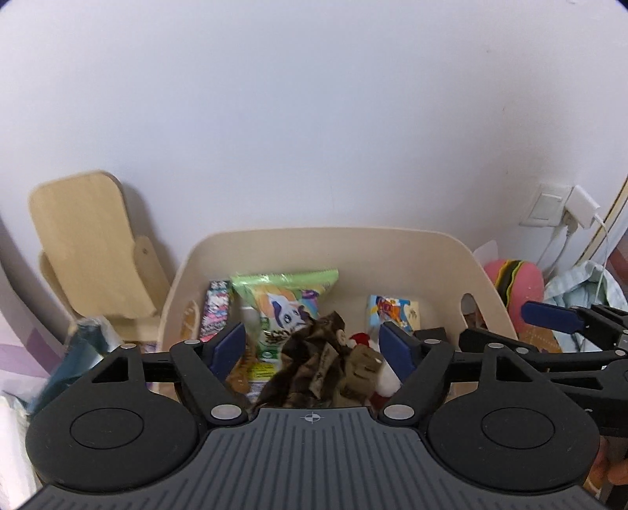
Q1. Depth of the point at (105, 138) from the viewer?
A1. 200 mm

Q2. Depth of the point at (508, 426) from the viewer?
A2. 49 mm

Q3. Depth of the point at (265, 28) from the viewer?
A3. 186 mm

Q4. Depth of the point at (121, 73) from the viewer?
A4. 172 mm

